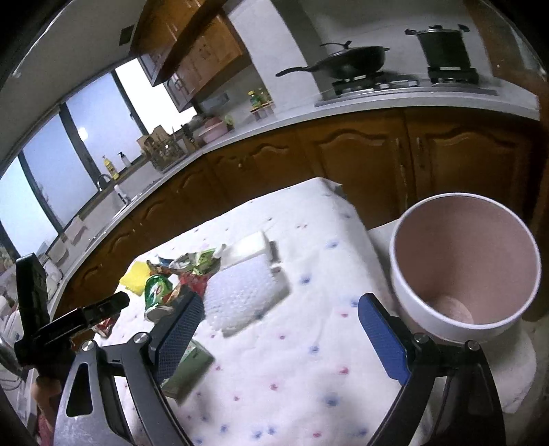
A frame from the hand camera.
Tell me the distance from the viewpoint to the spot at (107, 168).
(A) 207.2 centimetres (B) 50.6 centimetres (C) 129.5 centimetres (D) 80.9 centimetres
C
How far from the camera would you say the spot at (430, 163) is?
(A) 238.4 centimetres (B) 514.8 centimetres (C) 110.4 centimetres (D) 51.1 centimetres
D
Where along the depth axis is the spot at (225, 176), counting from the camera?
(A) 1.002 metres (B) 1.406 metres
B
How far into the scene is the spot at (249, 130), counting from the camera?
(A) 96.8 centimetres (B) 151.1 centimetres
A
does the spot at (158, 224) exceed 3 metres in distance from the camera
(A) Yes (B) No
B
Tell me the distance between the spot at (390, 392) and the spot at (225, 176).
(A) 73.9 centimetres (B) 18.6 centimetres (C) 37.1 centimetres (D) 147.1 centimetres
D
